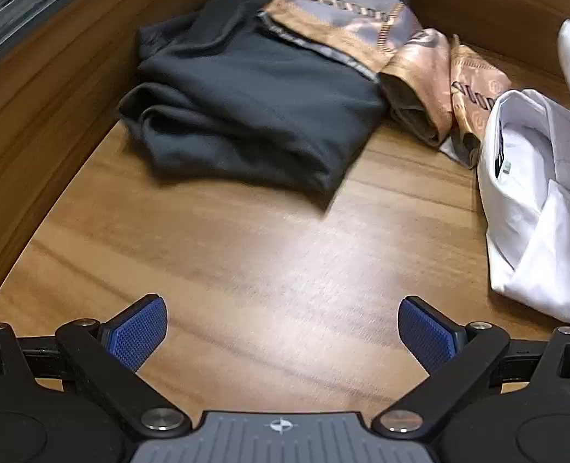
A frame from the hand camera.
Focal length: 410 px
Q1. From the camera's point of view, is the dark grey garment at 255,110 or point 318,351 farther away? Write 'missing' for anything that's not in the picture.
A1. the dark grey garment at 255,110

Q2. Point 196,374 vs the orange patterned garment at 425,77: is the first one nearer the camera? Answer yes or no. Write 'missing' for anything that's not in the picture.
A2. yes

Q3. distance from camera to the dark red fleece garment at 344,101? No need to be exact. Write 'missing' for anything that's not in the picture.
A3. missing

